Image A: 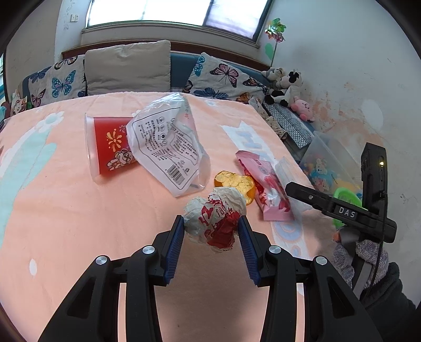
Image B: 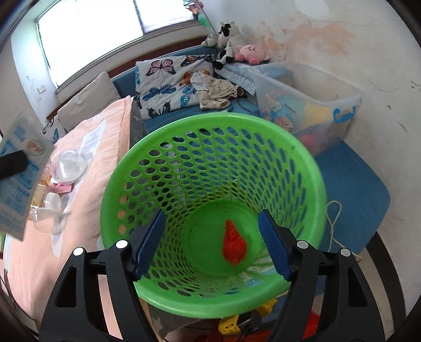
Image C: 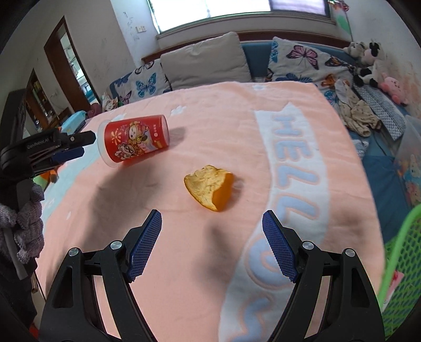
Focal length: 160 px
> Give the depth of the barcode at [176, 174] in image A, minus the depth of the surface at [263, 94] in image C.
-13.5 cm
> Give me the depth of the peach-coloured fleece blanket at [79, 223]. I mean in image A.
14.2 cm
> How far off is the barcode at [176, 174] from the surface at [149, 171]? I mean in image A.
3.3 cm
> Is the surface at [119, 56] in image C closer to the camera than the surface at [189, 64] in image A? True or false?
false
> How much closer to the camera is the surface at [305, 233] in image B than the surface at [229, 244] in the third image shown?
2.3 cm
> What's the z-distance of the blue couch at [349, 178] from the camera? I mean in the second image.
42.0 cm
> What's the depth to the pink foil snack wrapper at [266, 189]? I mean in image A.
21.8 cm
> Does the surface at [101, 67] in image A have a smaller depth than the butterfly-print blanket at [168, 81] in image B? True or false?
true
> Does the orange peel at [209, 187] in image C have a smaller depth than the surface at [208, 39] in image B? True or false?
true
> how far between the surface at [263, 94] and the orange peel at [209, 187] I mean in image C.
27.6 cm
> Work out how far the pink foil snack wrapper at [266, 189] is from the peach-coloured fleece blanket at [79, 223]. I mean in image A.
25.1 cm
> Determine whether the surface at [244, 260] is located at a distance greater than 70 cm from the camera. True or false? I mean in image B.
false
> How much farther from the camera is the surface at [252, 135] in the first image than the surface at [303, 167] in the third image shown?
19.0 cm
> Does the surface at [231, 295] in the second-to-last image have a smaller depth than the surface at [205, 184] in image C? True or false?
true
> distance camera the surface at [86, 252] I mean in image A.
12.6 cm
